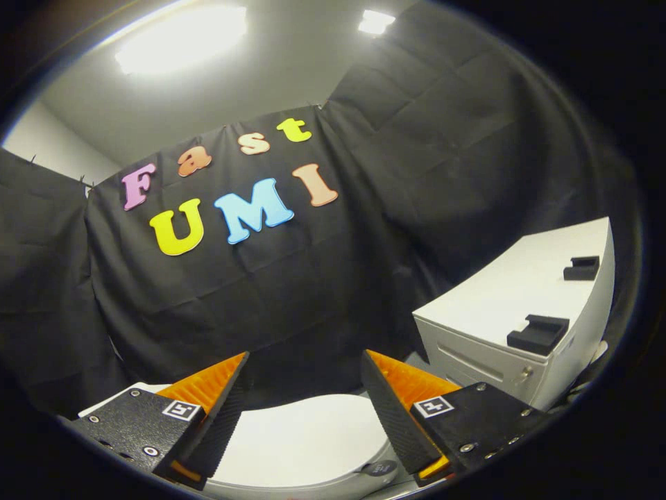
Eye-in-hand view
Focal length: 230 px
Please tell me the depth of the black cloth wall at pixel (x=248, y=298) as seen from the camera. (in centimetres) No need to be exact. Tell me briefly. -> 91 centimeters.
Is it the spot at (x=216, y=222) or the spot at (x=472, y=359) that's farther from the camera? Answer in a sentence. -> The spot at (x=216, y=222) is further away.
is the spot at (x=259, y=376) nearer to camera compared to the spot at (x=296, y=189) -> Yes.
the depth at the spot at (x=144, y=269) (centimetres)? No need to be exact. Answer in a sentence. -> It's roughly 81 centimeters from the lens.
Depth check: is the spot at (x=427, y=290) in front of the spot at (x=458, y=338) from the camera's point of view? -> No.
